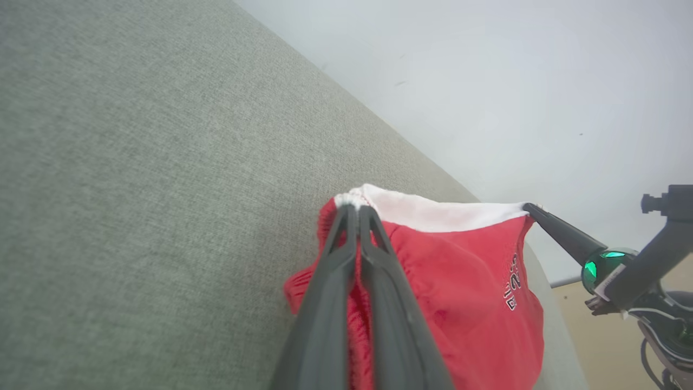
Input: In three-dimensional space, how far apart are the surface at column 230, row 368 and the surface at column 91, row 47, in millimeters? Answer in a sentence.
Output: The segment joining the surface at column 230, row 368 and the surface at column 91, row 47 has a length of 160 millimeters.
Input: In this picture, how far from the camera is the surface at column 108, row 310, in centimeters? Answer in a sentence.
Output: Seen from the camera, the surface at column 108, row 310 lies at a depth of 8.4 centimeters.
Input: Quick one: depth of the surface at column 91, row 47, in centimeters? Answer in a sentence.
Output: The depth of the surface at column 91, row 47 is 11.6 centimeters.
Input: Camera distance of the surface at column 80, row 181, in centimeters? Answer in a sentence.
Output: The surface at column 80, row 181 has a depth from the camera of 9.3 centimeters.
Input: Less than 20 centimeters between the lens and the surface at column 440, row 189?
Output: no
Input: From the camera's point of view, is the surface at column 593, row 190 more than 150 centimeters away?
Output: no
